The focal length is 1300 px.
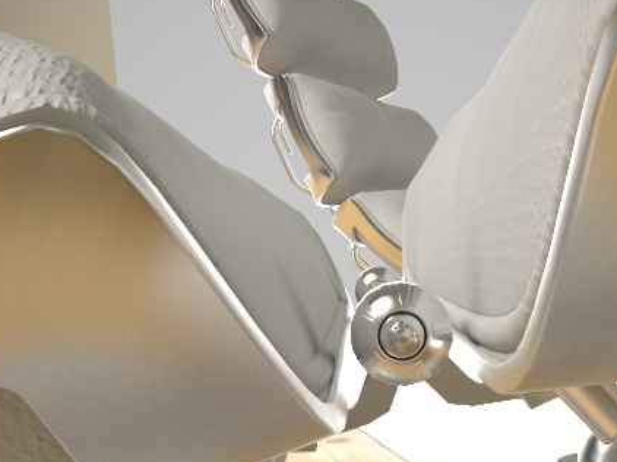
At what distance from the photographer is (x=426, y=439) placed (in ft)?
7.26

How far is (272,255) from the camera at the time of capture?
0.83 ft

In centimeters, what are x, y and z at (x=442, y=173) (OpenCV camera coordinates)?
(4, -2, 37)

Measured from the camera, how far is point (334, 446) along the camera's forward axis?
88.3 inches

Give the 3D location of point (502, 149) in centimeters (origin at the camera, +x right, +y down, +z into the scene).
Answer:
(3, -1, 21)

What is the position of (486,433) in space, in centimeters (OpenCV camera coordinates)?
(30, 35, 221)

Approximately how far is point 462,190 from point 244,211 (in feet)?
0.20

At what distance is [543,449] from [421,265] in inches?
61.9

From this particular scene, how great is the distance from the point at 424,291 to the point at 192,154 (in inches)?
2.4

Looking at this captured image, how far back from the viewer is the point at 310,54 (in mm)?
1451

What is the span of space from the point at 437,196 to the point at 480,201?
5.3 inches

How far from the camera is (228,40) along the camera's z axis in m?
1.43

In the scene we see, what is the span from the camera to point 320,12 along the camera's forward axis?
1420 millimetres

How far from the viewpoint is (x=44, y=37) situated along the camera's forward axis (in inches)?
267

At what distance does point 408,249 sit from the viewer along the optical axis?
60 centimetres

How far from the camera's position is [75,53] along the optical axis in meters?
6.80
